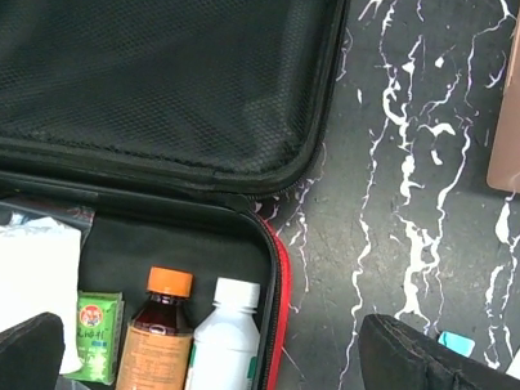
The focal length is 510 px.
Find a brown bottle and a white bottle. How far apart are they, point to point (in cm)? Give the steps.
Brown bottle: pixel (161, 332), depth ≈ 32.2 cm
White bottle: pixel (227, 339), depth ≈ 31.6 cm
Difference across the image ≈ 4.2 cm
Depth difference = 32.2 - 31.6 = 0.6 cm
Straight-line distance = sqrt(difference across the image^2 + depth difference^2) = sqrt(4.2^2 + 0.6^2) = 4.2 cm
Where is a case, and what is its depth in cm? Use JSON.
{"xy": [149, 88], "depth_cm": 30.3}
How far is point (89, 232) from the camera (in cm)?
37.8
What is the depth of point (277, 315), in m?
0.28
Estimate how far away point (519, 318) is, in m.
0.34
